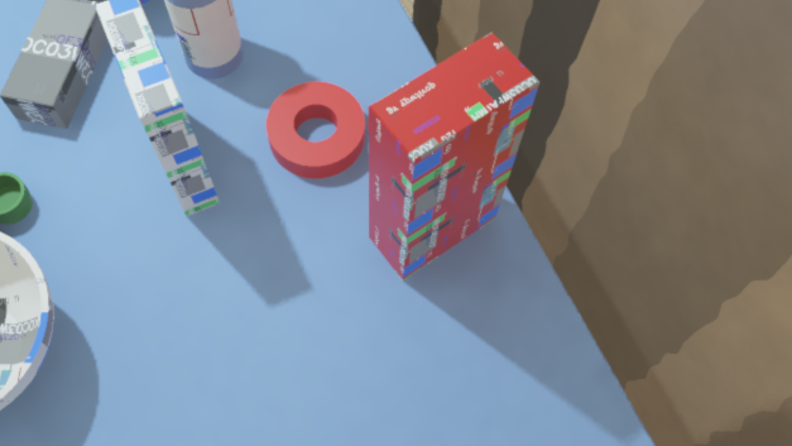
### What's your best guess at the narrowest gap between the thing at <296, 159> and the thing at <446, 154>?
approximately 2in

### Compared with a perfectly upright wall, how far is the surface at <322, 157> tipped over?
approximately 89°

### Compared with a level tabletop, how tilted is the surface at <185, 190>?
approximately 90°

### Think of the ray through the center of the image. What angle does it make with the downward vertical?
approximately 25°

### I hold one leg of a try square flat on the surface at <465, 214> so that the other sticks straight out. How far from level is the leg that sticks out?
approximately 0°

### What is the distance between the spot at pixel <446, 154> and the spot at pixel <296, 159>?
approximately 7in

